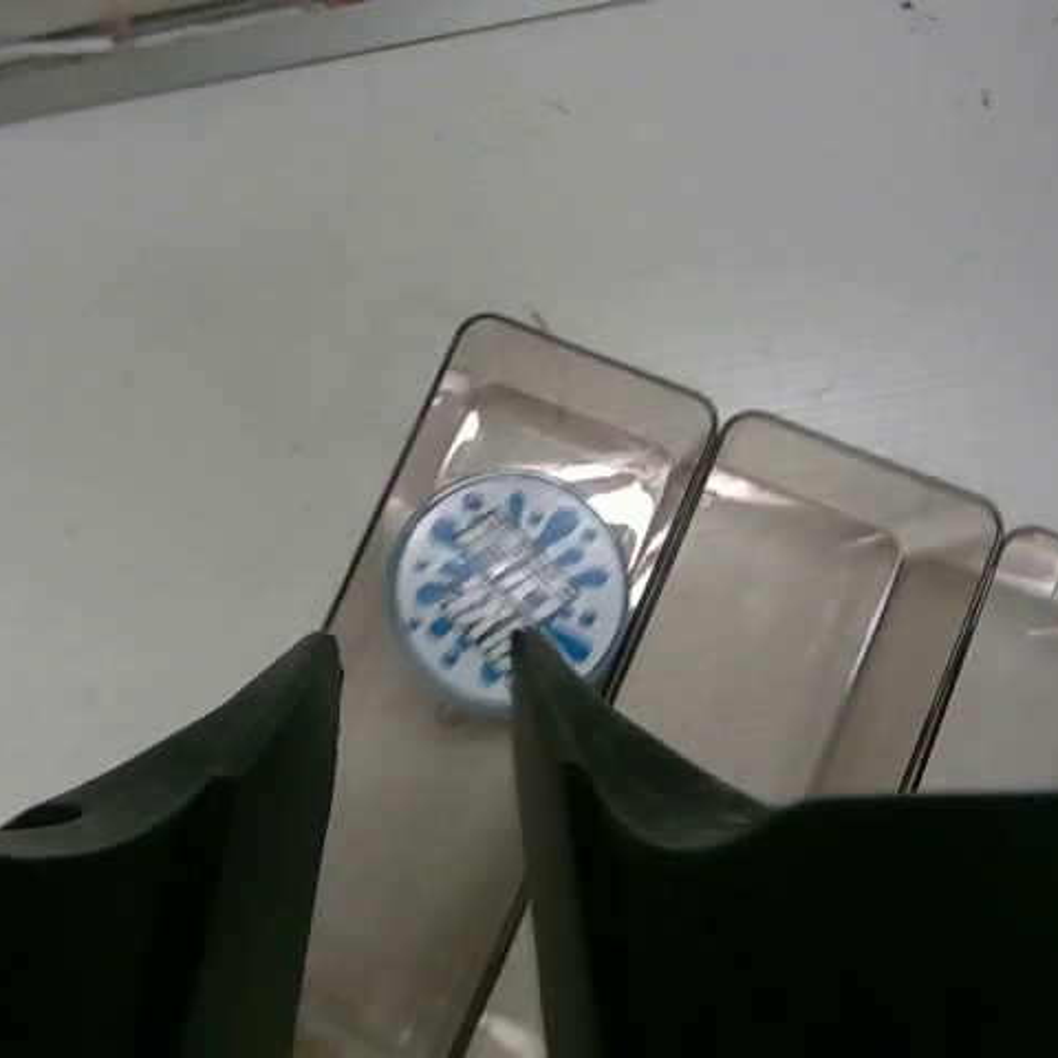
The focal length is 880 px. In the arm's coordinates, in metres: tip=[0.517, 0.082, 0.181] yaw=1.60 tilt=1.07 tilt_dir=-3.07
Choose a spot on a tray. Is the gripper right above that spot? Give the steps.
Tray: pixel (1052, 710)
Where the gripper would land: (462, 669)
Error right in the image ≈ 0.188 m
Error up in the image ≈ -0.013 m
Image right, in the arm's axes = (cos(yaw), sin(yaw)) = (cos(1.60), sin(1.60)) = (-0.029, 1.000)
Image up, in the arm's axes = (-sin(yaw), cos(yaw)) = (-1.000, -0.029)
Move = error right · image right + error up · image up = 0.188 · (-0.029, 1.000) + (-0.013) · (-1.000, -0.029) = (0.008, 0.188) m
Target = tip + move = (0.517, 0.082) + (0.008, 0.188) = (0.525, 0.270) m
Length of the move = √(0.008² + 0.188²) = 0.188 m
Lined up (within 0.02 m)? 0.188 ≥ 0.02, so no
